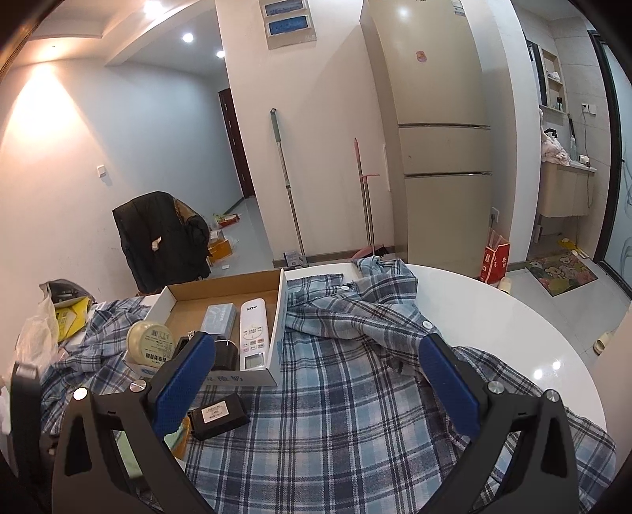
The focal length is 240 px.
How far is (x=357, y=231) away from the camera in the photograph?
174.5 cm

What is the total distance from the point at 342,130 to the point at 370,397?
154.3cm

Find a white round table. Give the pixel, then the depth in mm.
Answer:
[494, 316], 267 mm

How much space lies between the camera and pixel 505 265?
1.24 meters

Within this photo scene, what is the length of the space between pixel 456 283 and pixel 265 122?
154.3cm

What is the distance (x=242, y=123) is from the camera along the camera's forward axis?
141.1cm

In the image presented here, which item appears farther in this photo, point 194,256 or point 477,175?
point 194,256

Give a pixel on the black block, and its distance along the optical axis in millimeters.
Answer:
(219, 413), 208 millimeters

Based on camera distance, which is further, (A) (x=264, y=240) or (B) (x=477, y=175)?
(A) (x=264, y=240)

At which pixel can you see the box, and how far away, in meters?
(277, 316), 0.293 meters

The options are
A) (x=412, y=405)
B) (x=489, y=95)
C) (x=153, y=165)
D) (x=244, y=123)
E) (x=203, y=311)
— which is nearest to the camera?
(x=412, y=405)

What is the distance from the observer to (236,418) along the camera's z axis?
204mm

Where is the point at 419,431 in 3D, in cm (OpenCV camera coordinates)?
(9.9, 15.8, 17.3)

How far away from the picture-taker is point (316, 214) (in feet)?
5.60

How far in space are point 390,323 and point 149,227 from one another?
1574mm

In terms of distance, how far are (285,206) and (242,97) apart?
863 millimetres

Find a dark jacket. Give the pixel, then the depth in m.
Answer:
[166, 237], 1.315 m

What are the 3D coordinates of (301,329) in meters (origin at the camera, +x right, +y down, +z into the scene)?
(-0.018, 0.089, 0.323)

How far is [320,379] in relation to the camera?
254 mm

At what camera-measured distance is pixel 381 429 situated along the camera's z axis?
0.19 m

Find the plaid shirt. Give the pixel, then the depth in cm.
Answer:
(336, 415), 21.1 cm

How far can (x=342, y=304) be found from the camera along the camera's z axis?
31.7cm
